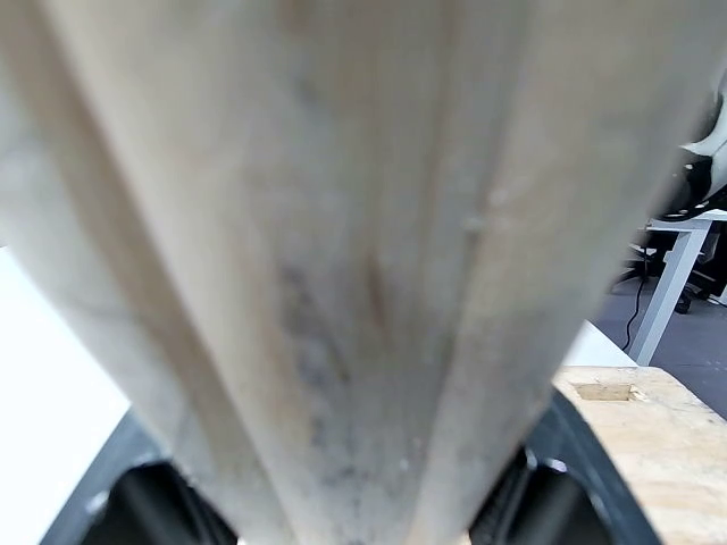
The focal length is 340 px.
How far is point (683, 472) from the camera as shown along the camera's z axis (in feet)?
0.56

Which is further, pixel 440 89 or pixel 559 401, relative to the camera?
pixel 559 401

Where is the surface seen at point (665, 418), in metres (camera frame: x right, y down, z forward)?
(0.177, 0.075, 0.201)

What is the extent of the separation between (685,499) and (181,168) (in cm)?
23.7

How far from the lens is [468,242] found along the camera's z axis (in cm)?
4.0

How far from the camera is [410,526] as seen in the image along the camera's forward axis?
0.06 m

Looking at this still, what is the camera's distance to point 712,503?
15.7cm

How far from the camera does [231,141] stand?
35 mm

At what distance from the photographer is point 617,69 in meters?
0.03

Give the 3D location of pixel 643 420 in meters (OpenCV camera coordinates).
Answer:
(0.164, 0.076, 0.201)

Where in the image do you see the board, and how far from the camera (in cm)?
(635,432), 19.3 cm

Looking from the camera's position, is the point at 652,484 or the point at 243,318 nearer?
the point at 243,318

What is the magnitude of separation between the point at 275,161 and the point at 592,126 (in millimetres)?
33

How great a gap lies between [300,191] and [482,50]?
22 mm

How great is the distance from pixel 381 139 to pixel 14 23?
39mm

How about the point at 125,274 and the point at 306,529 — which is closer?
the point at 125,274

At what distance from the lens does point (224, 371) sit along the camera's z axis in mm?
47

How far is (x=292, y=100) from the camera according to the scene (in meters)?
0.03
